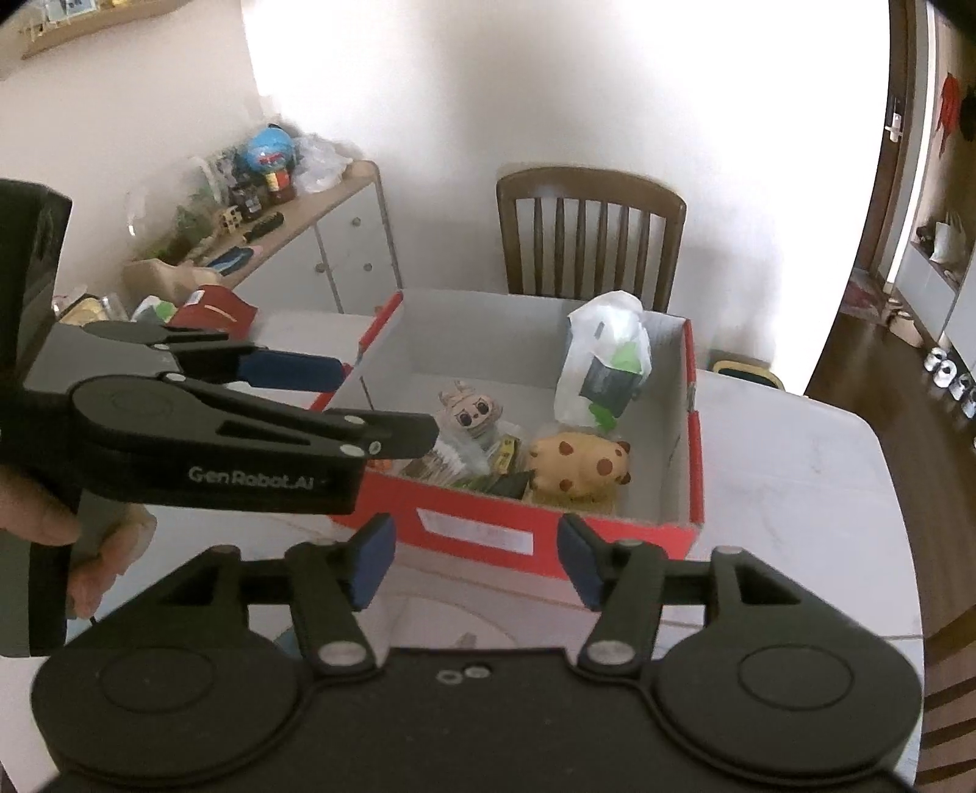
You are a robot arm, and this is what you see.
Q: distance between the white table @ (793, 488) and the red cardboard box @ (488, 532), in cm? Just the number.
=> 29.3
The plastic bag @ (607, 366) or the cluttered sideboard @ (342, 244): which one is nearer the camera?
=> plastic bag
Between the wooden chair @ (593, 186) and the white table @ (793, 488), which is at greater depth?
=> wooden chair
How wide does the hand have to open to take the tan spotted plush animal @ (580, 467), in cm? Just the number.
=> 4.7
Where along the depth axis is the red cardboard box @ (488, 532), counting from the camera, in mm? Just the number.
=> 293
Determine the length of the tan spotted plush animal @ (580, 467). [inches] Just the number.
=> 2.9
